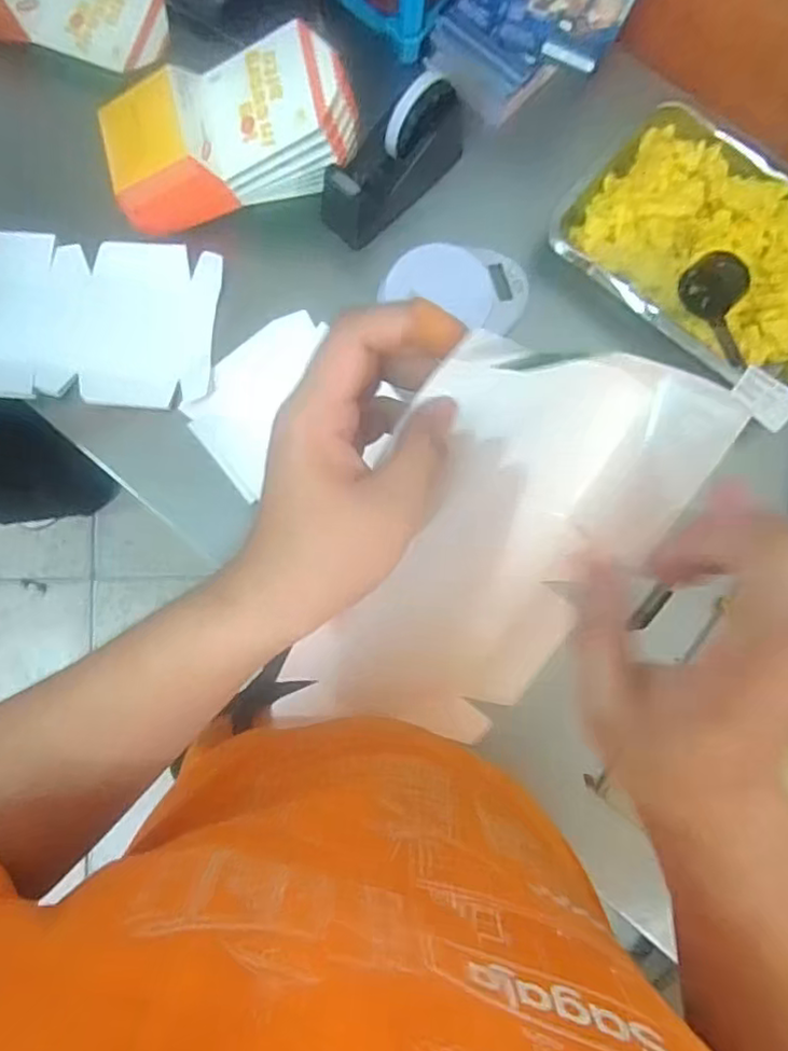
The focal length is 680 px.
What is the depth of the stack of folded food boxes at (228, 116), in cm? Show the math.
Edges: (108, 176), (353, 91)
Real span: about 25.4 cm
Span in pixels = sqrt((353 - 108)^2 + (176 - 91)^2) = 259 px
Depth = focal length * real span / span in pixels = 680 * 25.4 / 259 = 66.7 cm
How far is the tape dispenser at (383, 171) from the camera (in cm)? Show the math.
Edges: (457, 93), (330, 230)
Real span: about 18.5 cm
Span in pixels = sqrt((457 - 330)^2 + (230 - 93)^2) = 187 px
Depth = focal length * real span / span in pixels = 680 * 18.5 / 187 = 67.3 cm
